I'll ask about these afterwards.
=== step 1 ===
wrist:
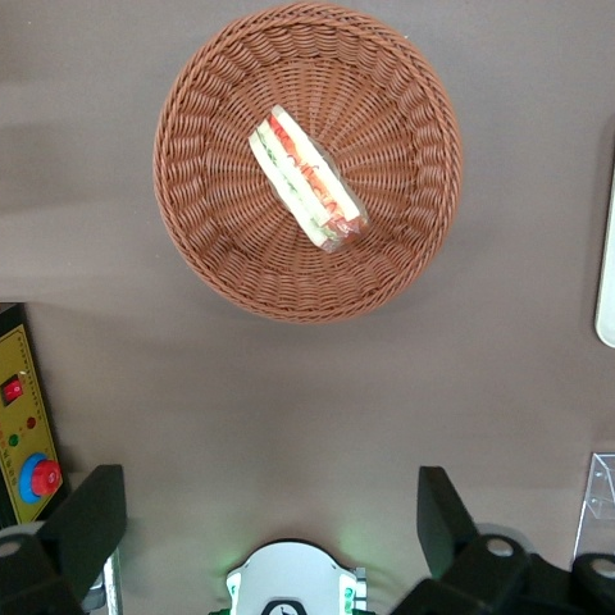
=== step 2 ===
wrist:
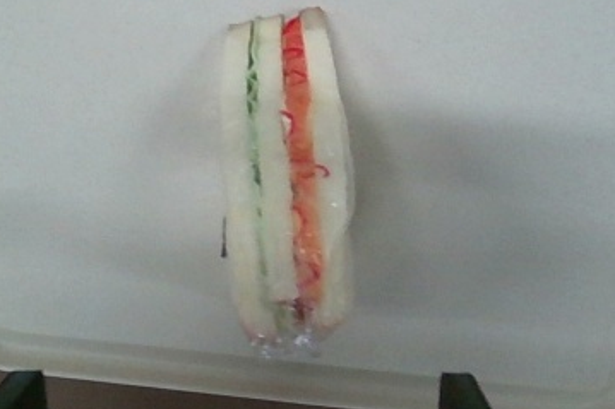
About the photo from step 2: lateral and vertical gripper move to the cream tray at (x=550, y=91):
13.5cm right, 6.2cm up
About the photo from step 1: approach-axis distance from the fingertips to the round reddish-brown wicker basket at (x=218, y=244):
38.1cm
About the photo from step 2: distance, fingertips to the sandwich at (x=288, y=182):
11.4cm
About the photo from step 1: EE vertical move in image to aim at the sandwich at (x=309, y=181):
up
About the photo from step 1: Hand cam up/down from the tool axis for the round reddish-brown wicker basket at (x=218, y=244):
up
